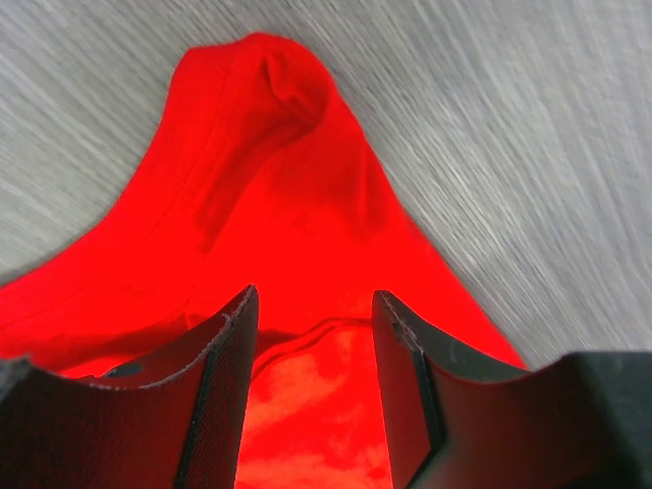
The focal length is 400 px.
**Question:** If I'm looking through this camera, how far away is the surface at (328, 431) (millimeters)? Digits only.
**Answer:** 234

**Question:** the depth at the surface at (455, 321) (millimeters)? Digits only.
**Answer:** 222

**Question:** i need the depth for the surface at (271, 418)
Report lengths in millimeters. Digits only.
**Answer:** 215

**Question:** please estimate depth for the surface at (235, 351)
Report lengths in millimeters. Digits only.
**Answer:** 105

**Question:** Farther one, the surface at (591, 178) or the surface at (250, 16)?
**Answer:** surface at (591, 178)

**Question:** distance from camera to the surface at (620, 176) (millimeters)? Digits only.
**Answer:** 194

